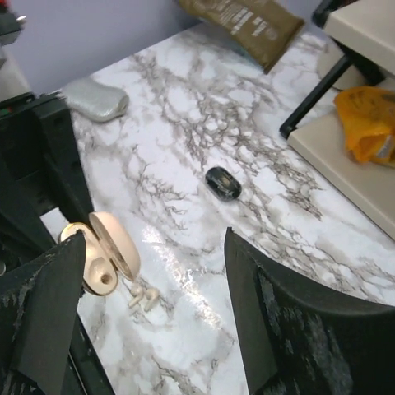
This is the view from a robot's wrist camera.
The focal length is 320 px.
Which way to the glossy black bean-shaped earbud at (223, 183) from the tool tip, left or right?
Right
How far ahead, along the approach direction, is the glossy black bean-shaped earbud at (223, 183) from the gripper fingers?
Roughly 269 millimeters
